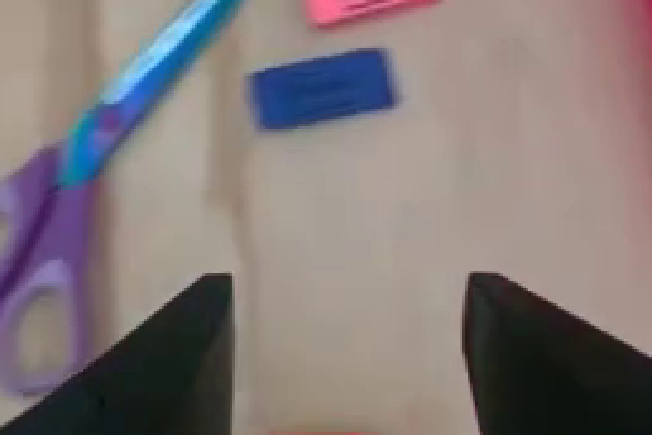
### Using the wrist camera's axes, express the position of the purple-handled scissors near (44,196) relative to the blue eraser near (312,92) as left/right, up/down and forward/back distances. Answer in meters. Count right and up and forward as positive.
[-0.092, -0.036, -0.004]

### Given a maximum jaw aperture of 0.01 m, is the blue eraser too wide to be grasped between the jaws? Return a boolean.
True

